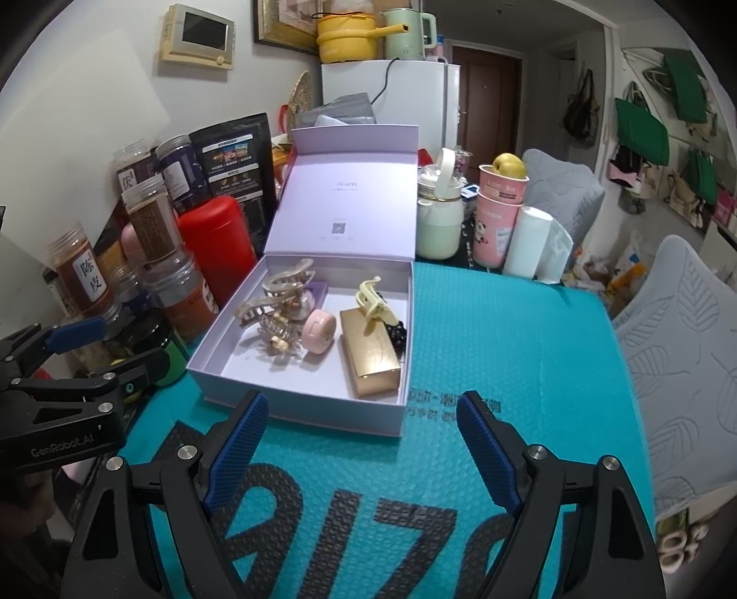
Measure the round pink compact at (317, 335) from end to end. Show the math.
Physical span ≈ 4.8 cm
Endpoints: (312, 352), (325, 311)
Span in pixels = √((325 - 312)² + (352 - 311)²) = 43 px
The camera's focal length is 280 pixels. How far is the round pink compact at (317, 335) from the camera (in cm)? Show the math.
Distance = focal length × physical span / span in pixels = 280 × 4.8 / 43 = 31.3 cm
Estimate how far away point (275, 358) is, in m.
0.325
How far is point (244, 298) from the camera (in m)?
0.355
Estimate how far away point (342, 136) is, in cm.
42.3
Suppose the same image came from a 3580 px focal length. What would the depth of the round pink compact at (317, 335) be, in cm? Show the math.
Distance = focal length × physical span / span in pixels = 3580 × 4.8 / 43 = 399.6 cm
